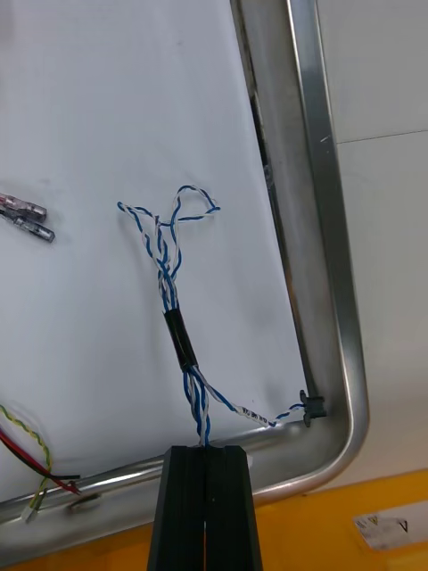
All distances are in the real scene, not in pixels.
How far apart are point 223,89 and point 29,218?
4.08 inches

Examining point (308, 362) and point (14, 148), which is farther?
point (308, 362)

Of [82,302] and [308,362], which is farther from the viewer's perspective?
[308,362]

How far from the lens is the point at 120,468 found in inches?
7.85

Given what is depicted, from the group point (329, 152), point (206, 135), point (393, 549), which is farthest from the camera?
point (393, 549)

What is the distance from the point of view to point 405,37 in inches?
6.30

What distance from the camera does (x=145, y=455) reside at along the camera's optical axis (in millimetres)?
200

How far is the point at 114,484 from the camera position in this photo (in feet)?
0.640

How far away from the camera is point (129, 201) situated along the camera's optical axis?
162 mm

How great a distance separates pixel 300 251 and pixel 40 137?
0.126m

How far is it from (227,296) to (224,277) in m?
0.011

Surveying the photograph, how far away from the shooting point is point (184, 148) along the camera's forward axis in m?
0.159

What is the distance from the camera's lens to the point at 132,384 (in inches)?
7.37

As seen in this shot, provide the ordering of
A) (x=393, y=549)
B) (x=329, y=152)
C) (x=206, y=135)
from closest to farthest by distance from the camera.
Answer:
(x=329, y=152), (x=206, y=135), (x=393, y=549)

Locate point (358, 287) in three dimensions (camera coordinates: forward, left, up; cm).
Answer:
(19.1, -8.3, -0.1)

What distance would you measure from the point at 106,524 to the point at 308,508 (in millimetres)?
121

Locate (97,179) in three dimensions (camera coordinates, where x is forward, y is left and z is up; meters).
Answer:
(0.158, 0.049, 0.048)

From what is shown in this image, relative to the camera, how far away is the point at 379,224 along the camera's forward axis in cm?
18.2

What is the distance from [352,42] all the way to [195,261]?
12.3cm

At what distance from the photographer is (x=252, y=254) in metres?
0.177

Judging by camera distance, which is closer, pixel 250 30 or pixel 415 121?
pixel 250 30

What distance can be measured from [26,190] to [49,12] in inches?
2.79

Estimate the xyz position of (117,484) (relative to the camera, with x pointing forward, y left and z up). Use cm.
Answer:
(19.5, 5.0, -11.2)
